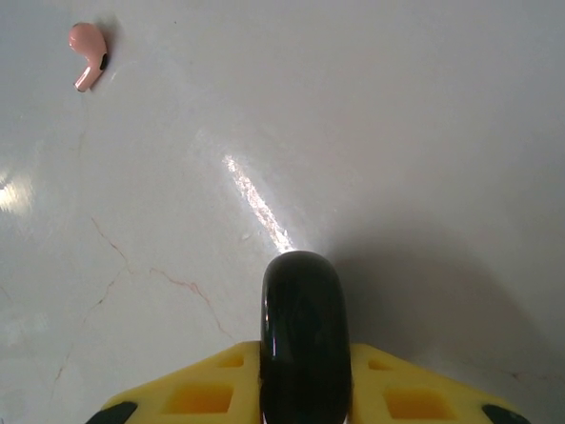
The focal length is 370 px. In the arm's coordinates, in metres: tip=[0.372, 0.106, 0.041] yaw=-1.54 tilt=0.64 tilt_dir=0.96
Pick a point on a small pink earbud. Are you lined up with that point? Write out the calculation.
Small pink earbud: at (86, 40)
Spot straight below the gripper: (353, 328)
Error right in the image ≈ -0.128 m
Error up in the image ≈ 0.110 m
Image right, in the arm's axes = (cos(yaw), sin(yaw)) = (cos(-1.54), sin(-1.54)) = (0.031, -1.000)
Image up, in the arm's axes = (-sin(yaw), cos(yaw)) = (1.000, 0.031)
Move = error right * image right + error up * image up = -0.128 * (0.031, -1.000) + 0.110 * (1.000, 0.031) = (0.106, 0.131) m
New position = tip + move = (0.372, 0.106) + (0.106, 0.131) = (0.478, 0.237) m
Distance to move = sqrt(0.106^2 + 0.131^2) = 0.169 m
Lined up (within 0.02 m)? 0.169 >= 0.02, so no
